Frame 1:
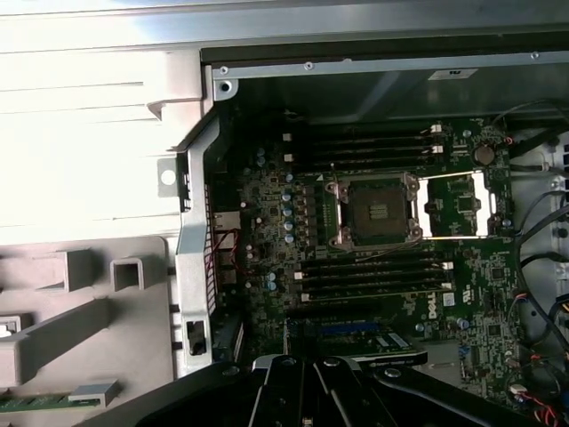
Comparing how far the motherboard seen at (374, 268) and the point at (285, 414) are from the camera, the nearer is the point at (285, 414).
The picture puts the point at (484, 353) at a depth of 36.0 cm.
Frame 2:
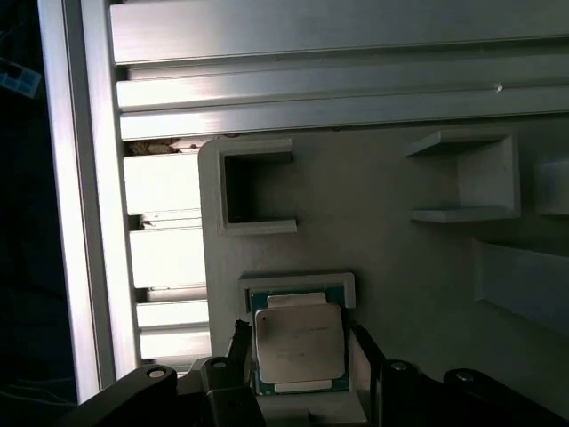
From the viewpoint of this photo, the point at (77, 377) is 19.1 cm away.
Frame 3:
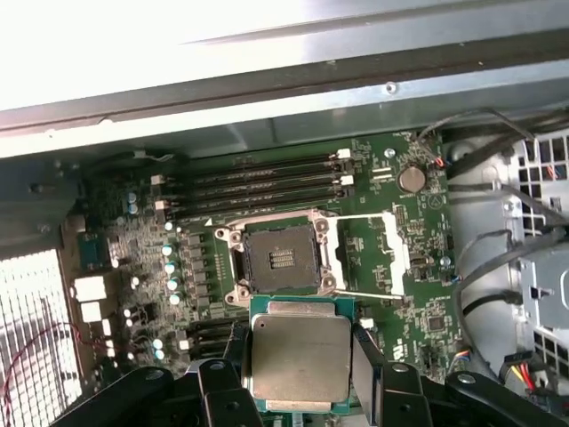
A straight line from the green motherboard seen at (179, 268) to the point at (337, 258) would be 13.2 cm long.
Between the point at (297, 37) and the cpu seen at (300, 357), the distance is 27.1 cm.
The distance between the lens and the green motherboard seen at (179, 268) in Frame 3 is 29.7 cm.
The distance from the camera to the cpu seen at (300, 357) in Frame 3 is 14.9 cm.
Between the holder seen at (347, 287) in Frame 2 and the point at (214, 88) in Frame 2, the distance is 12.4 cm.
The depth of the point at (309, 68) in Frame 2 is 18.7 cm.
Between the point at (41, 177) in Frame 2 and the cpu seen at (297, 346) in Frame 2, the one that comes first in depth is the cpu seen at (297, 346) in Frame 2.
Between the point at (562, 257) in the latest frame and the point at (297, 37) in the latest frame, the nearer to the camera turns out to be the point at (562, 257) in the latest frame.
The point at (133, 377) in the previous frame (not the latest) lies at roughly 9.8 cm from the camera.
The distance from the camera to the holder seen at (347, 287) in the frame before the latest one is 17.3 cm.
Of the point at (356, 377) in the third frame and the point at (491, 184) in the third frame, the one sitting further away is the point at (491, 184) in the third frame.
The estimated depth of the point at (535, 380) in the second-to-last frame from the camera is 18.9 cm.
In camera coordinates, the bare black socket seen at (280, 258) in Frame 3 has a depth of 29.2 cm.
